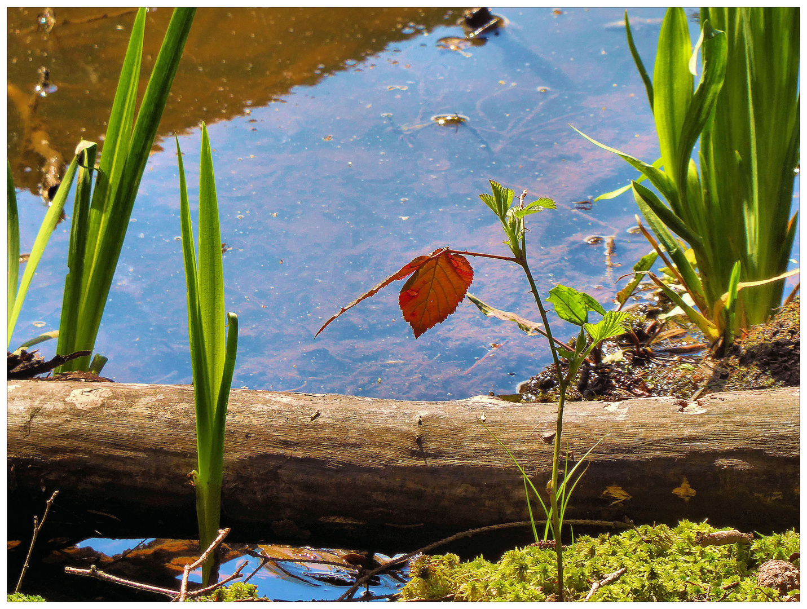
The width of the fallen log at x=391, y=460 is 11.6 cm.
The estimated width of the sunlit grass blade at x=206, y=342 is 3.3 cm.
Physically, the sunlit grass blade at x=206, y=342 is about 33.6 cm in length.
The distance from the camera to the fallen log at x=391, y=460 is 65.7 cm.
